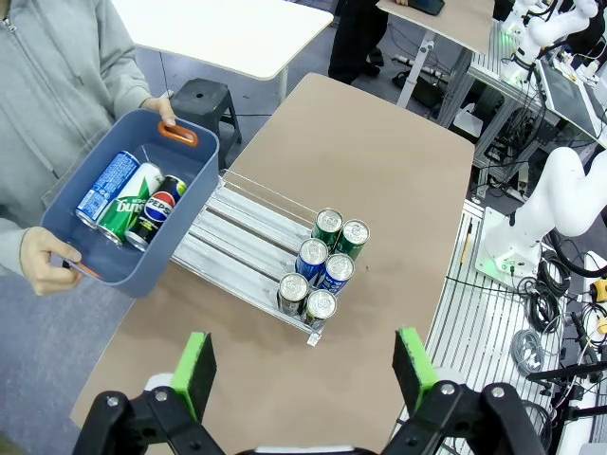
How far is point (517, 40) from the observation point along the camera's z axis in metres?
1.773

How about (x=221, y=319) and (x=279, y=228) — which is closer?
(x=221, y=319)

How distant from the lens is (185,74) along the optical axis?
2.232 m

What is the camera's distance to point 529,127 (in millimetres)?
2226

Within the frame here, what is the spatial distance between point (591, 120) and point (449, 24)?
0.994 meters

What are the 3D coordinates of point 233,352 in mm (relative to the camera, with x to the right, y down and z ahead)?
(-142, 242, 638)

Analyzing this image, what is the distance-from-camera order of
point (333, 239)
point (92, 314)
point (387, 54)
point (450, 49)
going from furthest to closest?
point (450, 49), point (387, 54), point (92, 314), point (333, 239)

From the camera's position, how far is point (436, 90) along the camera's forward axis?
8.054ft

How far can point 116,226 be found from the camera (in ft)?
1.606

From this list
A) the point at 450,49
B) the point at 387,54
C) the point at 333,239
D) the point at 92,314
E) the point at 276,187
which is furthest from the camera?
the point at 450,49

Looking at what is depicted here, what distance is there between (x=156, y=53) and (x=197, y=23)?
1.501 m

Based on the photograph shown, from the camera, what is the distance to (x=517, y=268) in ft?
2.978

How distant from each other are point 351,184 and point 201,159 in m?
0.396

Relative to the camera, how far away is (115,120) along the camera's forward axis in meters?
0.643

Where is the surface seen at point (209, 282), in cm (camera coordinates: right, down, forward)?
(-20.4, 11.0, 69.7)

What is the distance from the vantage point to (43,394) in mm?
1183

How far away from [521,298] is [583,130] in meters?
1.140

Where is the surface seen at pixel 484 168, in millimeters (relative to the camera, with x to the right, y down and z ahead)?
(1170, -404, 2006)

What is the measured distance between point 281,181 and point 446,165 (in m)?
0.488

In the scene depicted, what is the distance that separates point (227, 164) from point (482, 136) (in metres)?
1.560

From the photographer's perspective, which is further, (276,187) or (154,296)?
(276,187)

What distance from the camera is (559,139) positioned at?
1.847 meters
